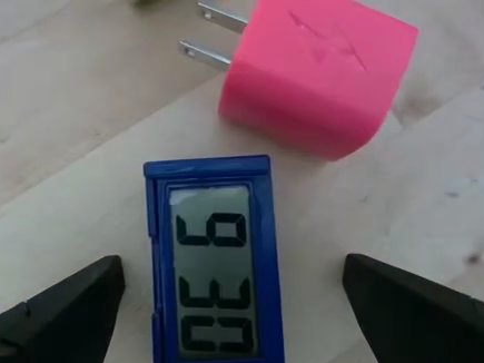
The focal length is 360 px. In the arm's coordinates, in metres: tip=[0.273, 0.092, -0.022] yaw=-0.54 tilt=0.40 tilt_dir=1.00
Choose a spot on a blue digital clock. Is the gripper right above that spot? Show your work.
Blue digital clock: pixel (218, 335)
Going straight down, the gripper lands at: (231, 266)
Offset right in the picture ~ -0.005 m
Offset up in the picture ~ -0.016 m
Picture right, in the arm's axes = (cos(yaw), sin(yaw)) = (cos(-0.54), sin(-0.54)) = (0.858, -0.514)
Picture up, in the arm's axes = (-sin(yaw), cos(yaw)) = (0.514, 0.858)
Move = offset right * picture right + offset up * picture up = -0.005 * (0.858, -0.514) + (-0.016) * (0.514, 0.858) = (-0.013, -0.011) m
Target = tip + move = (0.273, 0.092) + (-0.013, -0.011) = (0.260, 0.081) m
Length of the move = sqrt((-0.013)**2 + (-0.011)**2) = 0.017 m
Lined up (within 0.02 m)? 0.017 < 0.02, so yes
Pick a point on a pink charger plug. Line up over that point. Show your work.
Pink charger plug: pixel (352, 46)
Going straight down, the gripper lands at: (231, 266)
Offset right in the picture ~ 0.030 m
Offset up in the picture ~ 0.059 m
Picture right, in the arm's axes = (cos(yaw), sin(yaw)) = (cos(-0.54), sin(-0.54)) = (0.858, -0.514)
Picture up, in the arm's axes = (-sin(yaw), cos(yaw)) = (0.514, 0.858)
Move = offset right * picture right + offset up * picture up = 0.030 * (0.858, -0.514) + 0.059 * (0.514, 0.858) = (0.056, 0.035) m
Target = tip + move = (0.273, 0.092) + (0.056, 0.035) = (0.329, 0.127) m
Length of the move = sqrt(0.056**2 + 0.035**2) = 0.066 m
Lined up already (within 0.02 m)? 0.066 >= 0.02, so no
